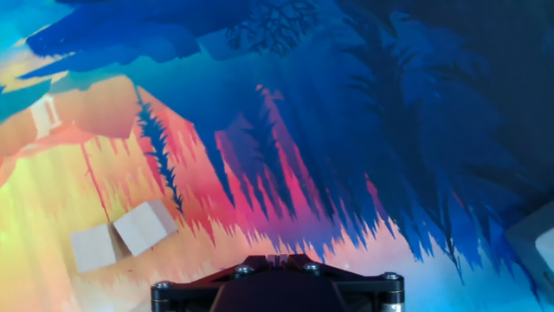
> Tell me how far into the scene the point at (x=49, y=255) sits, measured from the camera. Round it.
approx. 32 cm
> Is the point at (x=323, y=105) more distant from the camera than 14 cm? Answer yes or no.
yes
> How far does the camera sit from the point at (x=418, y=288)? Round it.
approx. 31 cm
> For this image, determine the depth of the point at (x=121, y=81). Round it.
approx. 33 cm
